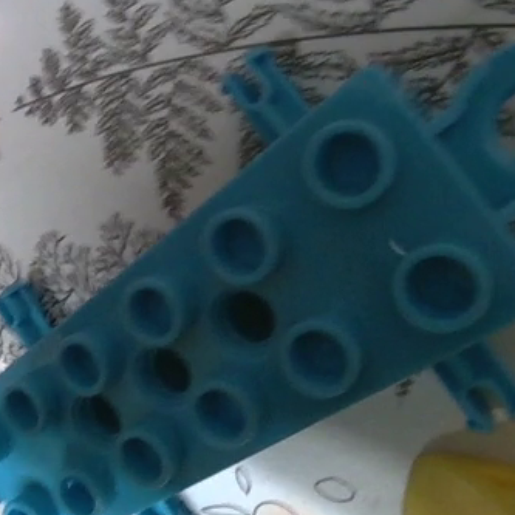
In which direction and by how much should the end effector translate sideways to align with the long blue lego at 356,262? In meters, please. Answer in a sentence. In the left-right direction, the long blue lego at 356,262 is displaced from the claw by 0.020 m to the right.
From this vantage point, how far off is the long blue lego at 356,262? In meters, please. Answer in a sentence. From the look of it, the long blue lego at 356,262 is 0.068 m from the camera.
